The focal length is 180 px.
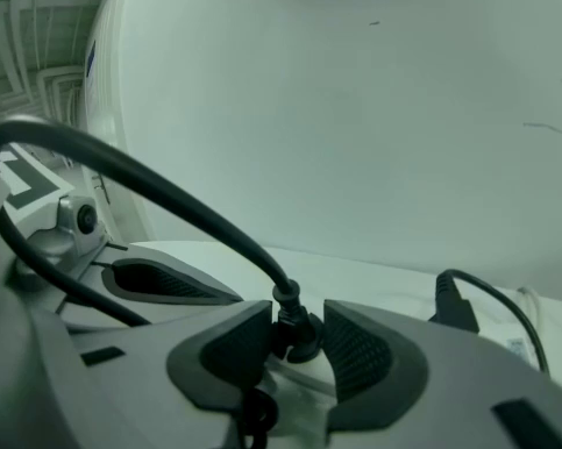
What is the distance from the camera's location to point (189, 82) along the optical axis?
206 mm

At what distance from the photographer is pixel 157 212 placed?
403 mm

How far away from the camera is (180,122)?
0.25 m

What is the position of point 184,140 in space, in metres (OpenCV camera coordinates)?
(-0.165, -0.139, 0.261)

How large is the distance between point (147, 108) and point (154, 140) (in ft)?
0.23

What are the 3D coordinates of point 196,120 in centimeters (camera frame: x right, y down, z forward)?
(-13.4, -15.8, 23.4)

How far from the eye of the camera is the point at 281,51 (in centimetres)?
14.7

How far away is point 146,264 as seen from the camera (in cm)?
10.9

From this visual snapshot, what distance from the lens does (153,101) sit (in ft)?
0.83

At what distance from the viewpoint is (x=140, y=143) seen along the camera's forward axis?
1.087 ft

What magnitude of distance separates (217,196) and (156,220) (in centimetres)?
26.6

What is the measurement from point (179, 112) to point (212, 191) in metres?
0.14

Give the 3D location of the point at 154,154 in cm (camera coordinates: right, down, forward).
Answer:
(-27.0, -14.3, 31.5)

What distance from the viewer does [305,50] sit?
0.452ft

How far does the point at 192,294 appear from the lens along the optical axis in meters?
0.11
